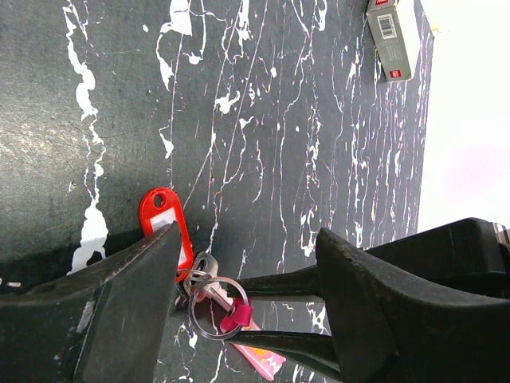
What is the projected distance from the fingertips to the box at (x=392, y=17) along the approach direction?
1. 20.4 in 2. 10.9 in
2. 10.9 in
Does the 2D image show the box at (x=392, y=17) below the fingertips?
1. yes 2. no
2. no
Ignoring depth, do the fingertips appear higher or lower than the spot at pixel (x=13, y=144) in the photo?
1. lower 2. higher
1. lower
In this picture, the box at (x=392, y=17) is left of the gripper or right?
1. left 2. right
2. right
